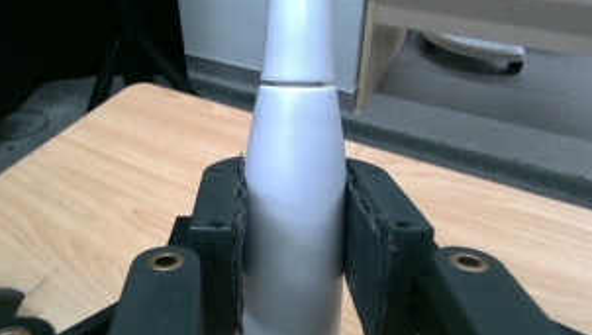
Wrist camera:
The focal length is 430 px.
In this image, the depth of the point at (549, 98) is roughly 152.1 centimeters.
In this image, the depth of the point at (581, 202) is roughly 119.1 centimeters.
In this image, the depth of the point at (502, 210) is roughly 38.2 centimeters.
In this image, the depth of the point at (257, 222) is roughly 9.0 centimeters.
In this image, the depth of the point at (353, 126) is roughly 142.2 centimeters.
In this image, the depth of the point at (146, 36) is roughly 136.2 centimeters.
